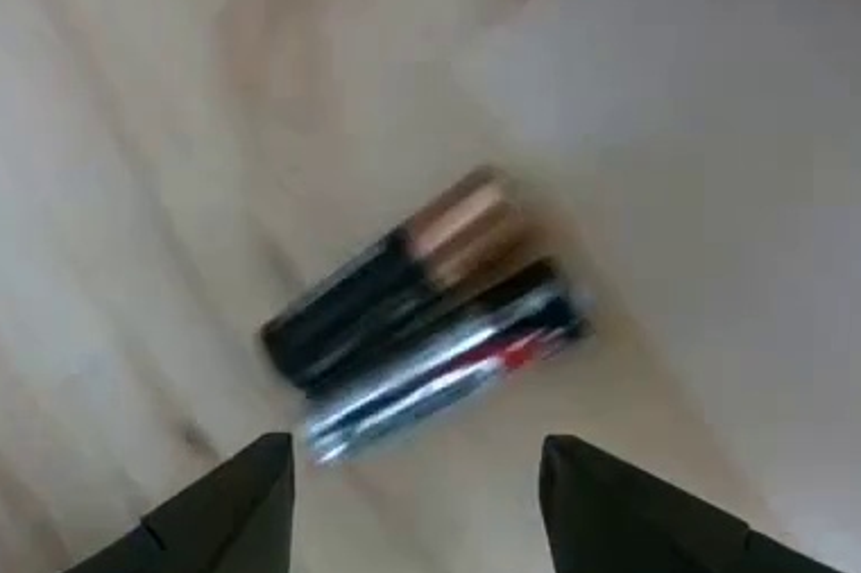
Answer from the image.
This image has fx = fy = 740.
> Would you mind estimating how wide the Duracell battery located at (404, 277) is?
1.2cm
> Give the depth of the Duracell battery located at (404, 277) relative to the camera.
11.4cm
